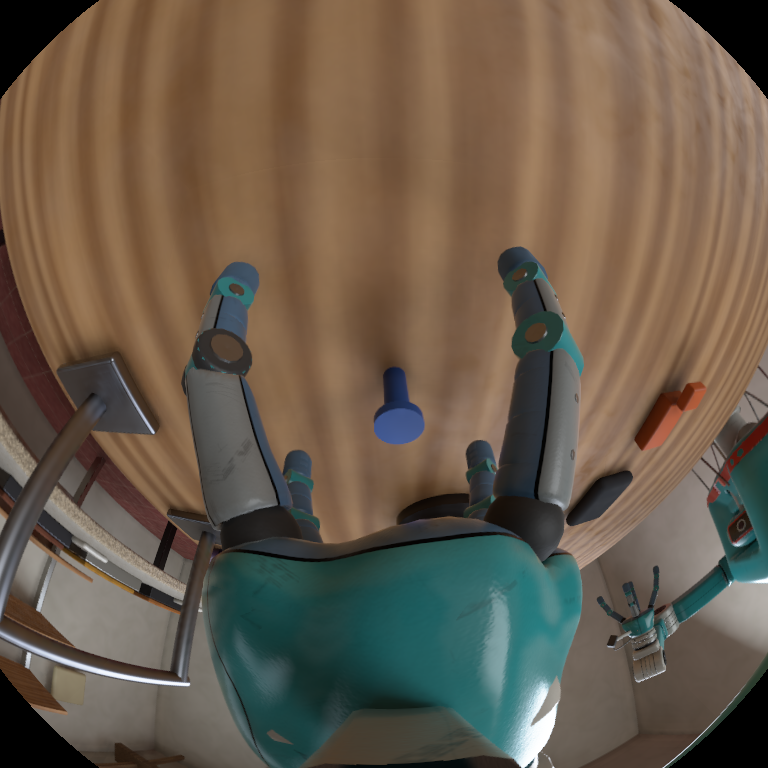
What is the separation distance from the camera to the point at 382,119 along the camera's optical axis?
78 mm

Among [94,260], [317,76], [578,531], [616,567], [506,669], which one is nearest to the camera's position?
[506,669]

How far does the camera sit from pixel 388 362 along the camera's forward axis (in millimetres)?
147

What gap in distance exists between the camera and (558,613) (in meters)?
0.03

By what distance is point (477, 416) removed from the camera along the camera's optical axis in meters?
0.17

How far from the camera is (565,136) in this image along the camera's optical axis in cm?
7.6

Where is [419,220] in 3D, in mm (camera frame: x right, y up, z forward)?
(15, 68, 105)

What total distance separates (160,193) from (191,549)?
13.084 ft

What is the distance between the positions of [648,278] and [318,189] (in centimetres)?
18.8

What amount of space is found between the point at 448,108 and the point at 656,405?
270mm

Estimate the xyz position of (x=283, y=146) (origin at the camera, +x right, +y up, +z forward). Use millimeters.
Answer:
(-40, 95, 83)

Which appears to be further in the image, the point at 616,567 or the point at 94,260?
the point at 616,567

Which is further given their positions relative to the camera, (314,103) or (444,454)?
(444,454)

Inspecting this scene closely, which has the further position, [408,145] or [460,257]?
[460,257]

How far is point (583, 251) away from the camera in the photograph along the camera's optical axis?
0.359 feet

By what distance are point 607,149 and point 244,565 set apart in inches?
7.59

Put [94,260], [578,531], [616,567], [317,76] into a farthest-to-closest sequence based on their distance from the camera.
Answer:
[616,567] → [578,531] → [94,260] → [317,76]

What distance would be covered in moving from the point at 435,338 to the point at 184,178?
145 mm

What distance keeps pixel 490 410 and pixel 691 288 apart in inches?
7.28

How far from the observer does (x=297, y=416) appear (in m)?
0.17

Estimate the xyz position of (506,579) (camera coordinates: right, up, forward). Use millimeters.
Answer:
(14, -22, 26)

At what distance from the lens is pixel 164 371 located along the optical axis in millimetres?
145

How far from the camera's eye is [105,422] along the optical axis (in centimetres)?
15.6
